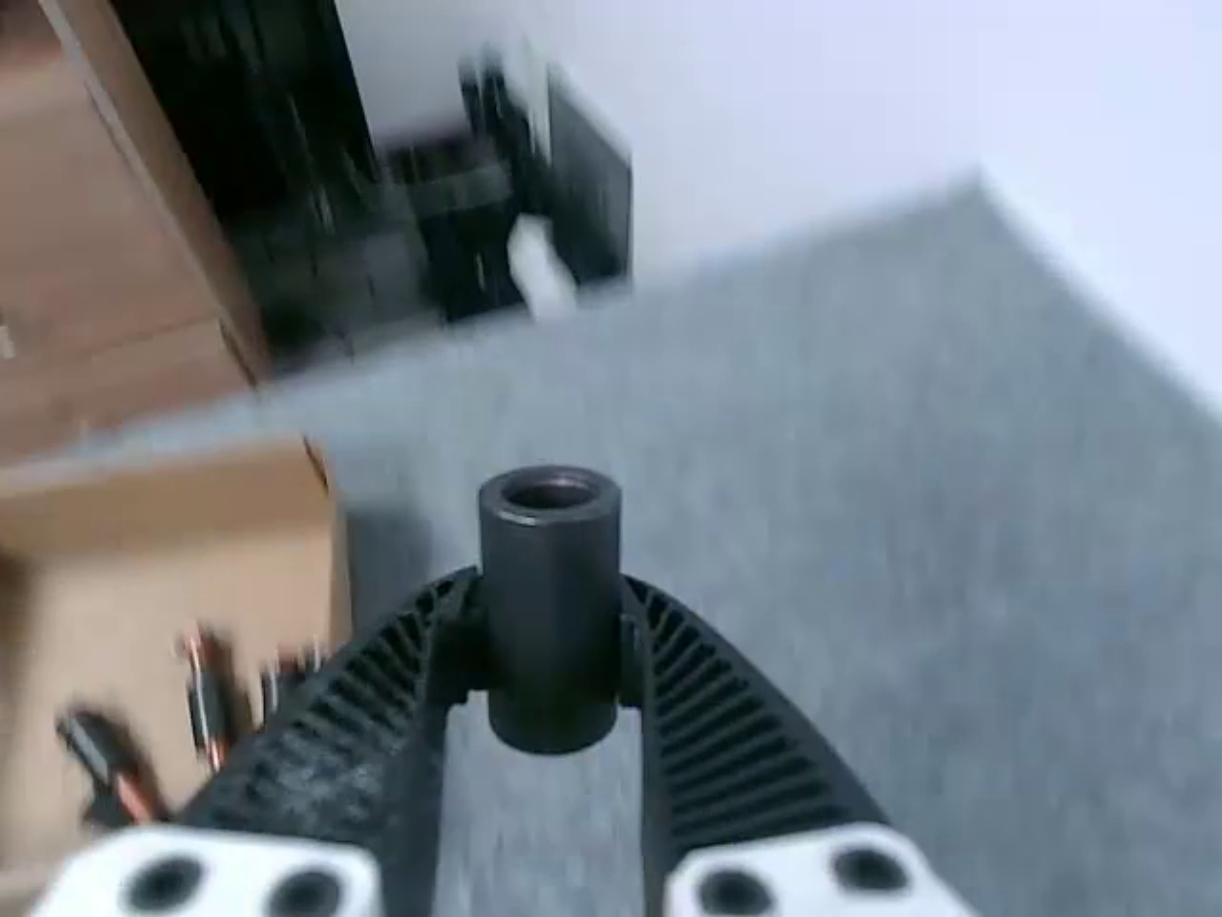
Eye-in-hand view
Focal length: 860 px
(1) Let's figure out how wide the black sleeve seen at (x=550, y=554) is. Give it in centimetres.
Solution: Around 1.9cm
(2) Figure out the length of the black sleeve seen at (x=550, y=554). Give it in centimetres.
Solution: Around 4.2cm
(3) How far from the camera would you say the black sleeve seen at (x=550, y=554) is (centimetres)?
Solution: Around 11.7cm
